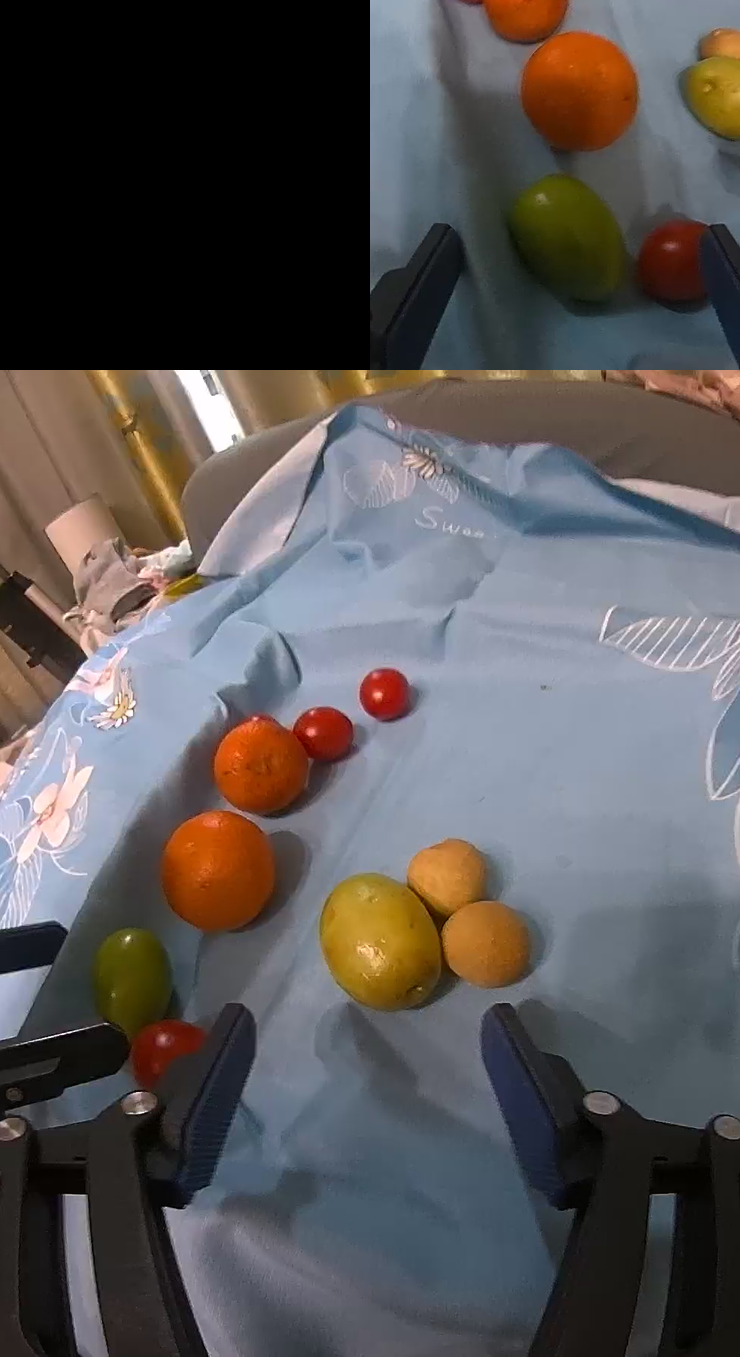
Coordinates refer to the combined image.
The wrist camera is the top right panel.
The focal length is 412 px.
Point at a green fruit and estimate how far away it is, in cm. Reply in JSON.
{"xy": [566, 237], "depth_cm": 12.2}
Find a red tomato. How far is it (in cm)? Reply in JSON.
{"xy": [672, 259], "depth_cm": 12.8}
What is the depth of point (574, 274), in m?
0.122
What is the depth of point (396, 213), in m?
0.135
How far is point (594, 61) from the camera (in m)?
0.145
